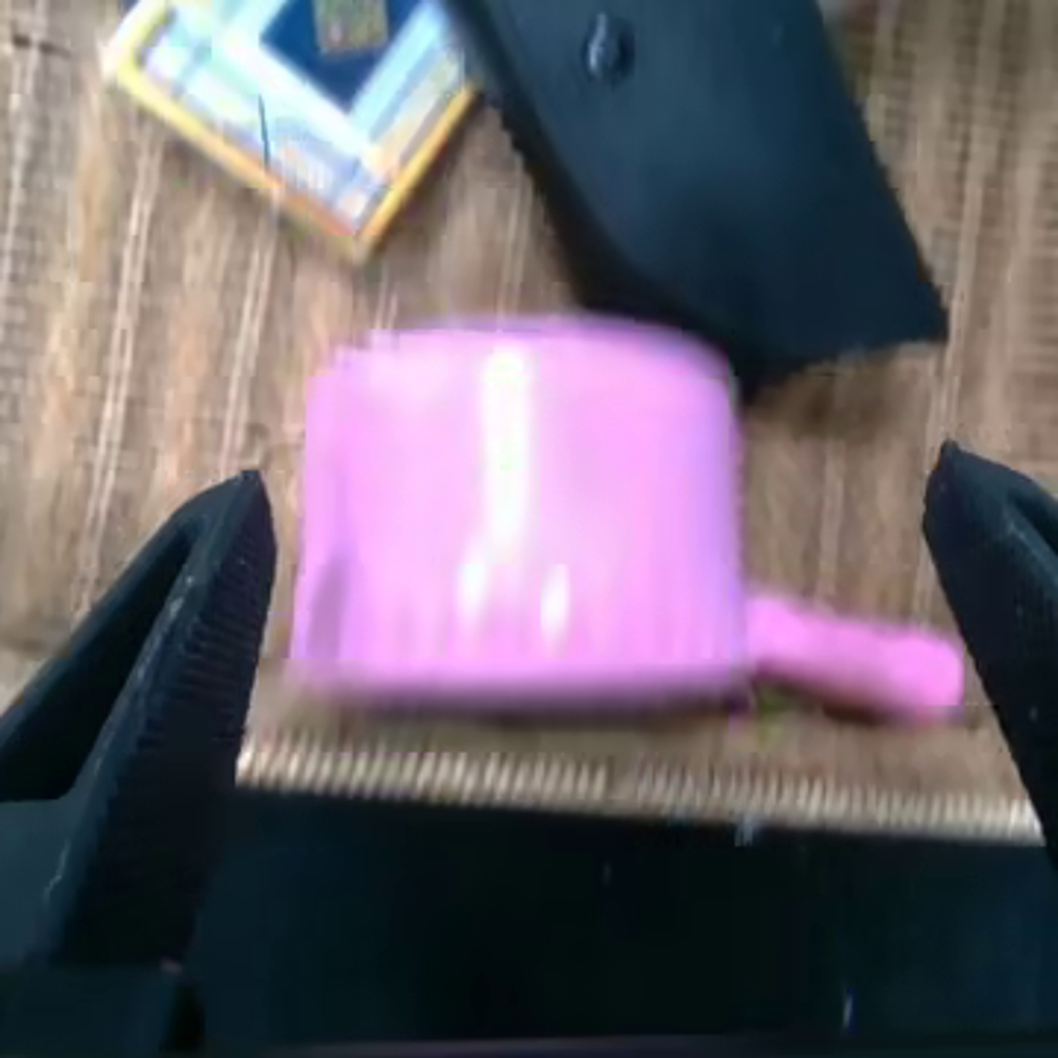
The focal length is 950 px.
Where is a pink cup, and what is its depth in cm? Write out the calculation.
Position in the image: (518, 515)
Edges: (626, 707), (636, 326)
Size in pixels = sqrt((636 - 626)^2 + (707 - 326)^2) = 381 px
Actual size: about 6.1 cm
Distance = focal length * actual size / size in pixels = 950 * 6.1 / 381 = 15.2 cm
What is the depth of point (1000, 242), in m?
0.25
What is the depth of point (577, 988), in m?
0.24
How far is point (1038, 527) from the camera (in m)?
0.10
